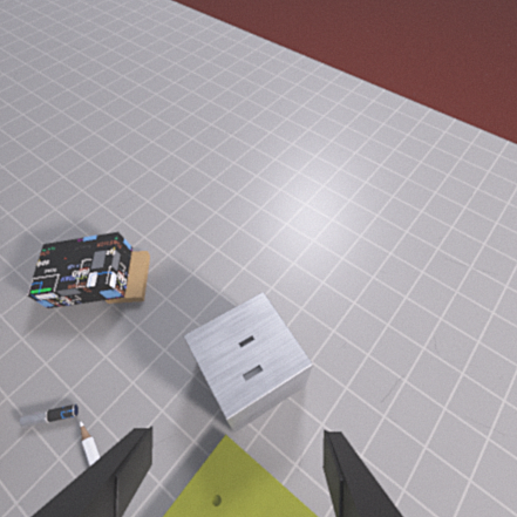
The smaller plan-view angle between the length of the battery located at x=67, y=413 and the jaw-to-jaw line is 13°.
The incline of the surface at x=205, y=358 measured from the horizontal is 0°.
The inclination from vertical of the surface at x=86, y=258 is 80°.
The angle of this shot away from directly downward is 33°.
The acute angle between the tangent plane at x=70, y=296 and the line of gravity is 0°.
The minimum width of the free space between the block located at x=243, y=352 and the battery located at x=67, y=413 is 4in.
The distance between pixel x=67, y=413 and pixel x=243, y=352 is 7in.
